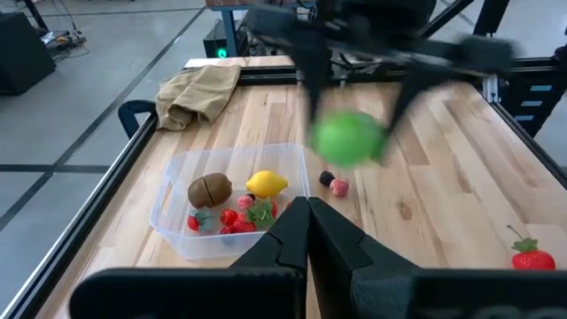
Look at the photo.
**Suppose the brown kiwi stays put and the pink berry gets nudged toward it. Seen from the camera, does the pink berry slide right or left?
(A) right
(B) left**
(B) left

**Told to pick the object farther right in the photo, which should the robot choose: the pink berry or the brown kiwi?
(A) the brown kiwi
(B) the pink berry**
(B) the pink berry

